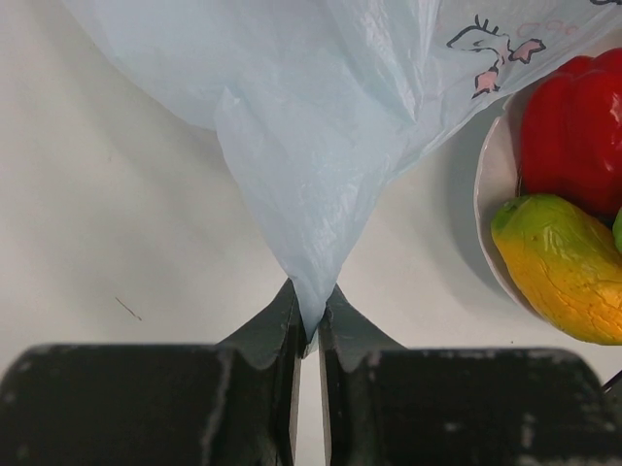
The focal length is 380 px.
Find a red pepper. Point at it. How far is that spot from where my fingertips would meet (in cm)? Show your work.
Where the fingertips would meet: at (309, 281), depth ≈ 14.9 cm
Red pepper: at (570, 131), depth ≈ 20.7 cm
Forward = object depth - fingertip depth = 20.7 - 14.9 = 5.8 cm
Right of the fingertips ≈ 14.3 cm
Down from the fingertips ≈ -7.5 cm
Straight-line distance = √(forward² + right² + down²) = √(5.8² + 14.3² + (-7.5)²) = 17.2 cm
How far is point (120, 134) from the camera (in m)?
0.28
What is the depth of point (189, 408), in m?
0.03
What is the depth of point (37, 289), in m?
0.29
